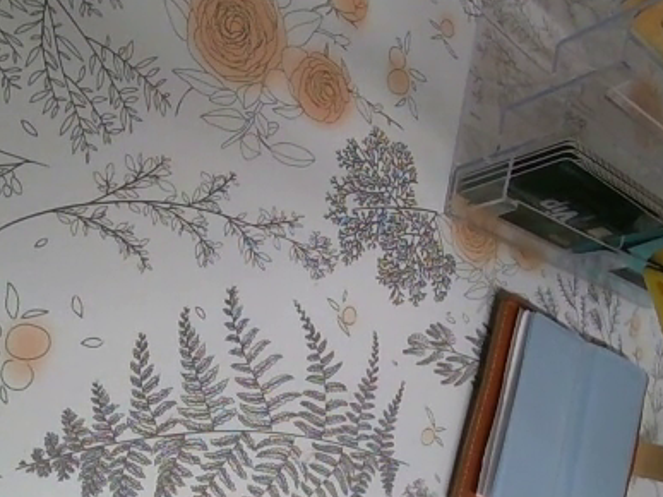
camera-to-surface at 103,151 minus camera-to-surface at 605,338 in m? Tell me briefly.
-0.188 metres.
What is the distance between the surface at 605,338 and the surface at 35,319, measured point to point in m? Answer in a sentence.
They're about 0.323 metres apart.
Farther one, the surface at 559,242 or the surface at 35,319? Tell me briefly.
Farther: the surface at 559,242
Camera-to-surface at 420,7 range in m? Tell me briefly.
Roughly 0.302 metres.
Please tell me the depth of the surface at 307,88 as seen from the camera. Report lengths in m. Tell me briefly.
About 0.261 metres from the camera.
